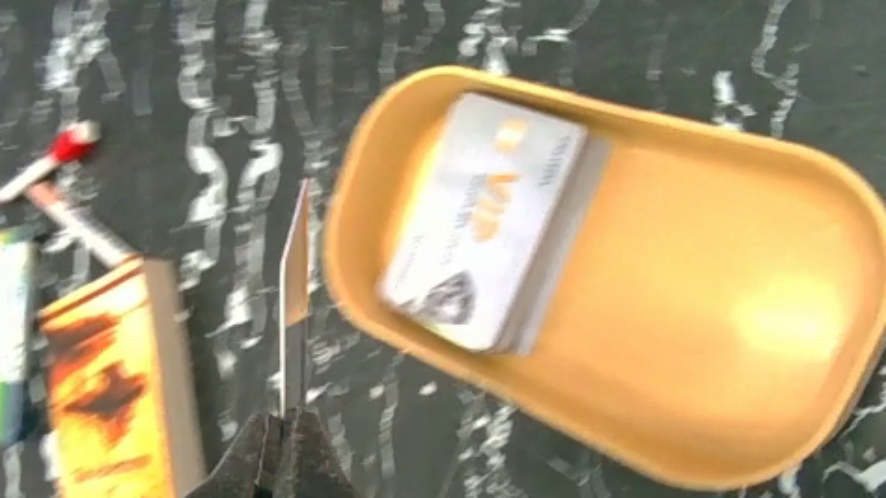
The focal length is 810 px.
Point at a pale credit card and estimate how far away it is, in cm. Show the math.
Position in the image: (484, 204)
Endpoints: (435, 331), (524, 108)
Size in the image = √((524 − 435)² + (331 − 108)²) = 240 px
Physical size ≈ 8.8 cm
Distance = focal length × physical size ÷ size in the image = 810 × 8.8 ÷ 240 = 29.7 cm
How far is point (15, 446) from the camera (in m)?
0.554
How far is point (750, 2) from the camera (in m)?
0.269
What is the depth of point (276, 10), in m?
0.411
